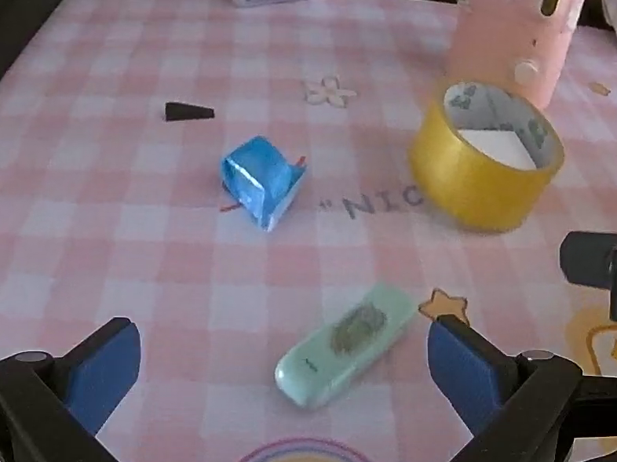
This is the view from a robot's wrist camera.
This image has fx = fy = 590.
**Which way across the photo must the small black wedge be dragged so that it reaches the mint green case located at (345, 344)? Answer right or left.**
Right.

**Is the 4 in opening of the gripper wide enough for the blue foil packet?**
Yes.

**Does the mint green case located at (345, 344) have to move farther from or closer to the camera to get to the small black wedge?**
Farther.

